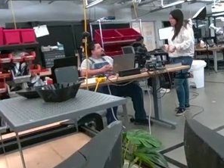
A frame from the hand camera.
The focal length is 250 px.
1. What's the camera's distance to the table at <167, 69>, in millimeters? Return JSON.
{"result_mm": 2860}
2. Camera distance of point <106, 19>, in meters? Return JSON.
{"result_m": 4.819}
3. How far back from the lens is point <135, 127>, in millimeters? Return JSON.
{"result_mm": 3157}
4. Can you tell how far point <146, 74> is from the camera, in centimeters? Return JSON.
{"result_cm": 281.2}
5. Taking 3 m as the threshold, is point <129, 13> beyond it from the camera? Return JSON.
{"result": true}
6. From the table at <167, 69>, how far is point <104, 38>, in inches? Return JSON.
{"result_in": 38.0}
